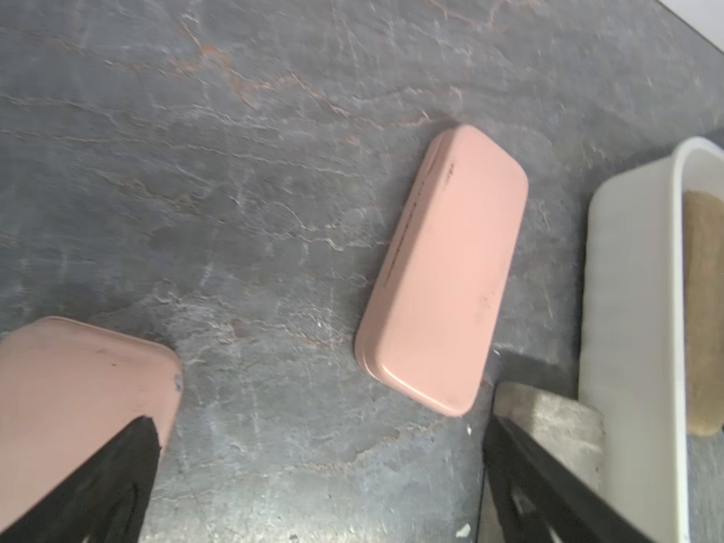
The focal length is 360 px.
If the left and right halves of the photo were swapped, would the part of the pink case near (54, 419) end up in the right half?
Yes
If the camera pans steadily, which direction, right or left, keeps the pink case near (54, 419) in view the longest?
Left
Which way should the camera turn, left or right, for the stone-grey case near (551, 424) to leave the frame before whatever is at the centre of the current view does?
Left
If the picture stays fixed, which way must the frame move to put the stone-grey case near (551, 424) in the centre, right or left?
Right
